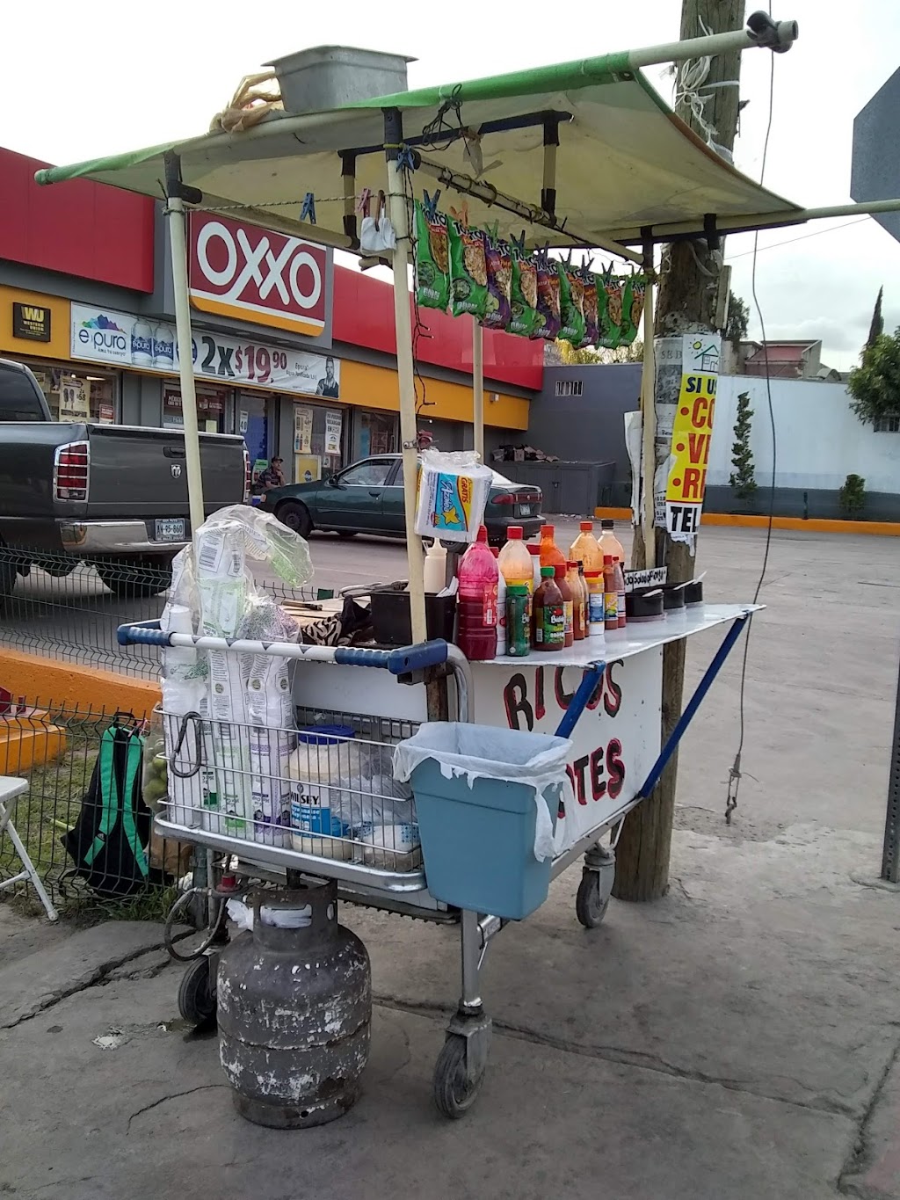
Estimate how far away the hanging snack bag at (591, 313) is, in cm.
386.9
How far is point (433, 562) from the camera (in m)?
3.25
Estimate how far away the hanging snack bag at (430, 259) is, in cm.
286.3
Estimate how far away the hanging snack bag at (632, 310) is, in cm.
410.5
